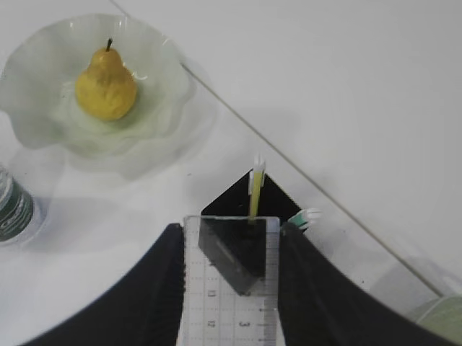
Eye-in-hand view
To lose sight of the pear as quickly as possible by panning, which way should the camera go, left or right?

Right.

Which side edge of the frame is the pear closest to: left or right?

Left.

